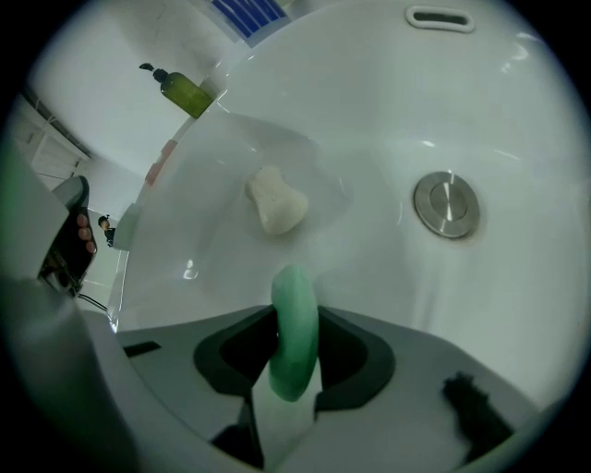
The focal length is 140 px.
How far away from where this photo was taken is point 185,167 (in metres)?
0.152

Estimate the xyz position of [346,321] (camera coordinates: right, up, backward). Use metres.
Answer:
(0.027, -0.048, -0.070)

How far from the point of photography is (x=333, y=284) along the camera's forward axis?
11.7cm

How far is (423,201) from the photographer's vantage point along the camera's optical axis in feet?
0.316

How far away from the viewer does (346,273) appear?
0.115 meters

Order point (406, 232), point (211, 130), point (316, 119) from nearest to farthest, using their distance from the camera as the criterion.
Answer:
point (406, 232), point (316, 119), point (211, 130)

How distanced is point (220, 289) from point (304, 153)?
8.15 inches

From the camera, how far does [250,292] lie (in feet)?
0.479

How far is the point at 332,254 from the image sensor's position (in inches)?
4.85

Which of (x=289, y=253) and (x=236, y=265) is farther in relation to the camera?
(x=236, y=265)

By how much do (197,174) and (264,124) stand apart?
0.119 m

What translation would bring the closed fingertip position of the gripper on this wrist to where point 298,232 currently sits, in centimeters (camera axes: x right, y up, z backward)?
(0.7, 5.8, -3.4)

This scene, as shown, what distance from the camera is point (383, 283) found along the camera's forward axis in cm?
10.1

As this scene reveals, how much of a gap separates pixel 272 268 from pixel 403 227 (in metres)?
0.130

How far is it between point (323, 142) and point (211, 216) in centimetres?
18.6

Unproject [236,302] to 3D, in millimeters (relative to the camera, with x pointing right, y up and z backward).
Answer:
(-74, -78, -150)

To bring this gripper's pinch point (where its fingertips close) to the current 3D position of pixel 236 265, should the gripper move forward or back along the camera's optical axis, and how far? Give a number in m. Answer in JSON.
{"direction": "forward", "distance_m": 0.055}

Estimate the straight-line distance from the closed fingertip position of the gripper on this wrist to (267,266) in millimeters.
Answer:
52

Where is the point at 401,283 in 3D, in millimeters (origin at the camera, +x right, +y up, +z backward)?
(83, -37, -95)

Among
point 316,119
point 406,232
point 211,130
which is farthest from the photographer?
point 211,130

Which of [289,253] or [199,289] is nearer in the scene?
[289,253]

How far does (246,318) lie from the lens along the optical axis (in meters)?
0.071

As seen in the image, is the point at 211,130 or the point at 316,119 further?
the point at 211,130

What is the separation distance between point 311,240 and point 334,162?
0.301 feet

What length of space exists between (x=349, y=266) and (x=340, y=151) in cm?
12.7

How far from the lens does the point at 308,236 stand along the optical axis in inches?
5.35

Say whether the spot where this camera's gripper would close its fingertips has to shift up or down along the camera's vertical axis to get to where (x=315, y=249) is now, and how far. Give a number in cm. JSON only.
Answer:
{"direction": "up", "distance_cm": 4.1}
